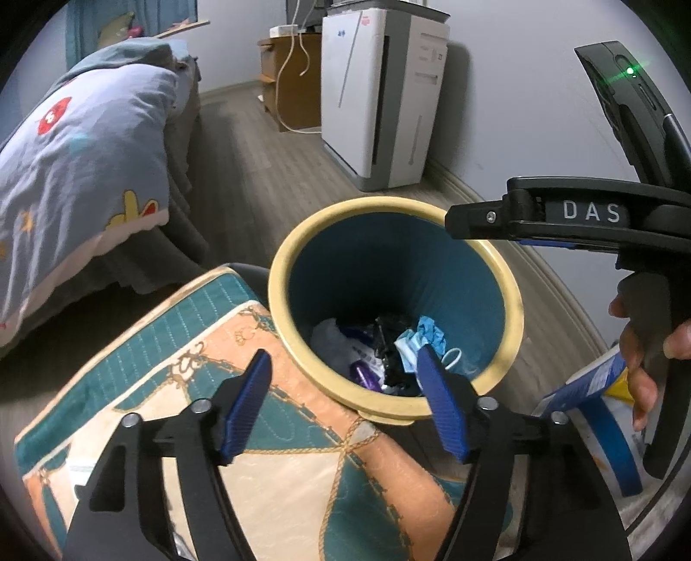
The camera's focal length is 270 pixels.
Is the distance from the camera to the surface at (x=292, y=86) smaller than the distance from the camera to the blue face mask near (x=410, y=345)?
no
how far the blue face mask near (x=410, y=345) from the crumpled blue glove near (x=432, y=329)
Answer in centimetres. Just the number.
6.0
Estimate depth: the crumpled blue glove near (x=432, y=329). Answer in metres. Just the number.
0.391
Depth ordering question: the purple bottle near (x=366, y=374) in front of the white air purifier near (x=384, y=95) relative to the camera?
yes
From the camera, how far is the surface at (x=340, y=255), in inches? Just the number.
13.5
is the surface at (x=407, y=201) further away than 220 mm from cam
yes
